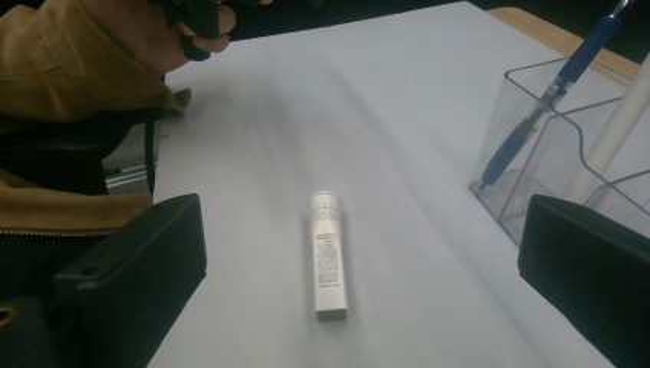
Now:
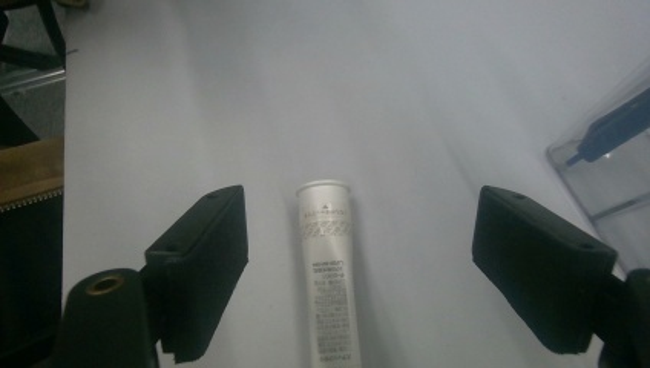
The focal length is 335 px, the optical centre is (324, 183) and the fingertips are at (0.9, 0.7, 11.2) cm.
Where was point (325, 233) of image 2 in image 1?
[324, 218]
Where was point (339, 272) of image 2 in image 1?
[333, 239]
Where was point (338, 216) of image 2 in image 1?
[332, 210]
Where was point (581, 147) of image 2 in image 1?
[484, 177]
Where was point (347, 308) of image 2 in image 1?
[337, 259]
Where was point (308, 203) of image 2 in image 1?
[315, 203]
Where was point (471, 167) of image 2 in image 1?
[419, 193]
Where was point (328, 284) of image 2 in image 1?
[326, 246]
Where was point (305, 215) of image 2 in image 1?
[313, 210]
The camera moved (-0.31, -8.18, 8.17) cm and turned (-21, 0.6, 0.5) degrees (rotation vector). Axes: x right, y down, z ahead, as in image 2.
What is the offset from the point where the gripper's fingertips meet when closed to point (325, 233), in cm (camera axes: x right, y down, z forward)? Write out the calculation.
Match in image 1: (324, 218)
Lens distortion: small
With the camera's turn undone = (324, 218) rotated by (21, -0.6, -0.5) degrees = (320, 93)
Shift in y = 93 - 233 = -140 px
Pixels from centre = 93 - 183 = -90 px
Depth = (focal length * move down - pixels from centre * move ahead) / shift = (335 * (-8.18) - (-90) * 8.17) / (-140) = (-2740.3 - (-735.3)) / (-140) = -2005 / (-140) = 14.3 cm
Right of the camera = (x - centre x) * depth / focal length = (325 - 324) * 14.3 / 335 = 0.0 cm
Down from the camera = (y - centre y) * depth / focal length = (233 - 183) * 14.3 / 335 = 2.1 cm
From the fingertips = (right, down, depth) - fingertips = (0.0, 2.1, 14.3) - (0.9, 0.7, 11.2) = (-0.9, 1.4, 3.1) cm
Between the fingers? no
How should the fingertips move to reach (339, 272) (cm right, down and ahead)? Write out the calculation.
Match in image 1: (333, 239)
Lens distortion: small
With the camera's turn undone = (333, 239) rotated by (21, -0.6, -0.5) degrees = (329, 115)
Shift in y = 115 - 272 = -157 px
Pixels from centre = 115 - 183 = -68 px
Depth = (focal length * move down - pixels from centre * move ahead) / shift = (335 * (-8.18) - (-68) * 8.17) / (-157) = (-2740.3 - (-555.56)) / (-157) = -2184.74 / (-157) = 13.9 cm
Right of the camera = (x - centre x) * depth / focal length = (339 - 324) * 13.9 / 335 = 0.6 cm
Down from the camera = (y - centre y) * depth / focal length = (272 - 183) * 13.9 / 335 = 3.7 cm
From the fingertips = (right, down, depth) - fingertips = (0.6, 3.7, 13.9) - (0.9, 0.7, 11.2) = (-0.3, 3.0, 2.7) cm
Between the fingers? no
